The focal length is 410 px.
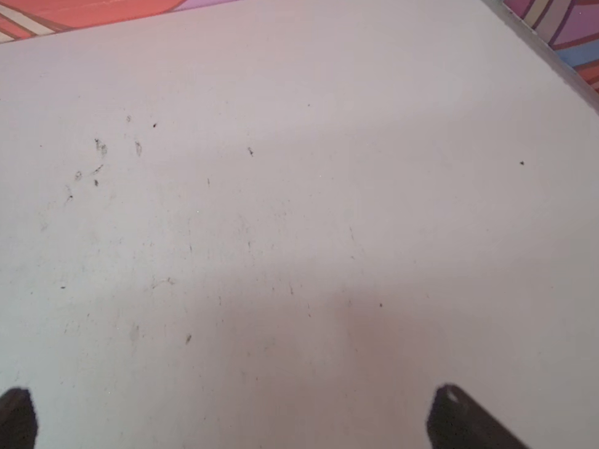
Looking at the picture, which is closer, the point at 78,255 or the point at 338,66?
the point at 78,255

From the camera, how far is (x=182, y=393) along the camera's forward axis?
177 millimetres

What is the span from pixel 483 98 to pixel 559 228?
3.67 inches

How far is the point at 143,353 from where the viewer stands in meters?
0.185

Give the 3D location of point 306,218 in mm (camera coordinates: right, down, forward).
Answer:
(2, -4, 226)

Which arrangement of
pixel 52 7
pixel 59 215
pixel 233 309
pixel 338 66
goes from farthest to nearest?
pixel 52 7 > pixel 338 66 > pixel 59 215 > pixel 233 309

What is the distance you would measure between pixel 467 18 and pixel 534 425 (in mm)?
268

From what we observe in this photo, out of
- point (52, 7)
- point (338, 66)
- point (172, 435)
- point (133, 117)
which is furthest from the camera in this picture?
point (52, 7)

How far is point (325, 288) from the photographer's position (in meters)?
0.204

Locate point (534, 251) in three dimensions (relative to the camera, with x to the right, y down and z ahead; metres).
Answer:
(0.107, 0.010, 0.218)

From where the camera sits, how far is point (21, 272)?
8.03 inches

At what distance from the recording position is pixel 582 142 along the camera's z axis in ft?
0.840

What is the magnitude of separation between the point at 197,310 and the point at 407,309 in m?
0.095

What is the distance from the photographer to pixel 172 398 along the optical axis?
176mm

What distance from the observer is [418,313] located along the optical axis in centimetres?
19.9

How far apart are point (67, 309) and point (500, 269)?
206 millimetres

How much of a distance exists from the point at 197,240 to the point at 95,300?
0.188 ft

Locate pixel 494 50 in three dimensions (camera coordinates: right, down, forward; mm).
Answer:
(134, -116, 305)

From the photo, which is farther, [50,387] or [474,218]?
[474,218]

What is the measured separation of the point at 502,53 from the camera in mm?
303

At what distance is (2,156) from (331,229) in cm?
22.3

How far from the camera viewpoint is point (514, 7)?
41.7 centimetres

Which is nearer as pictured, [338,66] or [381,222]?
[381,222]
